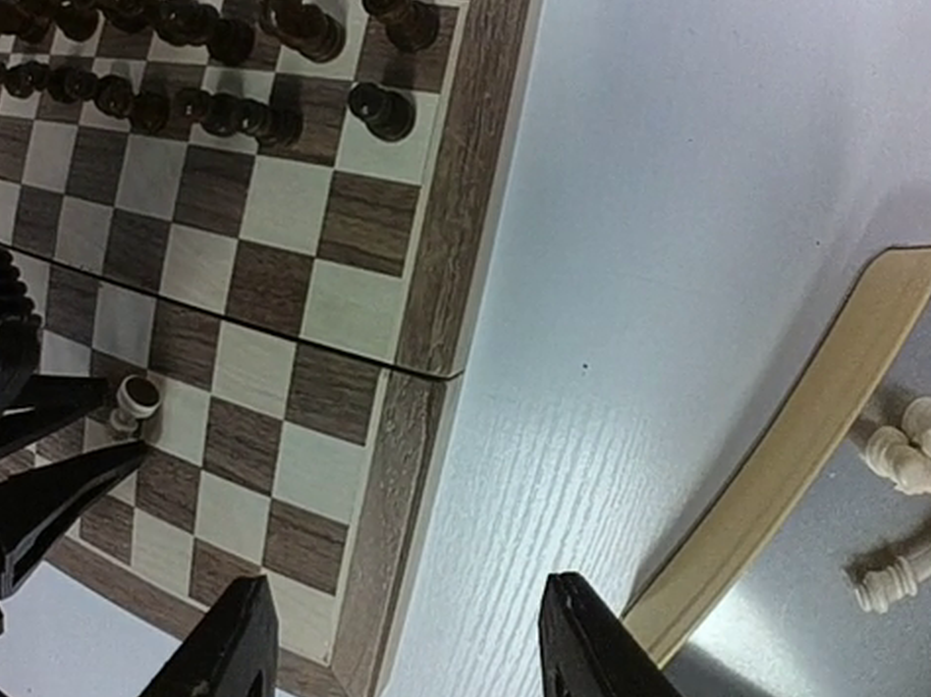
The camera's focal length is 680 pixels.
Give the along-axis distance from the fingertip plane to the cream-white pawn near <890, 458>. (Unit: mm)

63 mm.

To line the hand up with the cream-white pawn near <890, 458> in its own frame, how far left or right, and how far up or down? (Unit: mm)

153 mm to the right, 43 mm down.

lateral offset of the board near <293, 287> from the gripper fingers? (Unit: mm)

37 mm to the left.

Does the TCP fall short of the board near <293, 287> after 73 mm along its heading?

Yes.

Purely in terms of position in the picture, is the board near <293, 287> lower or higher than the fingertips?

Higher.

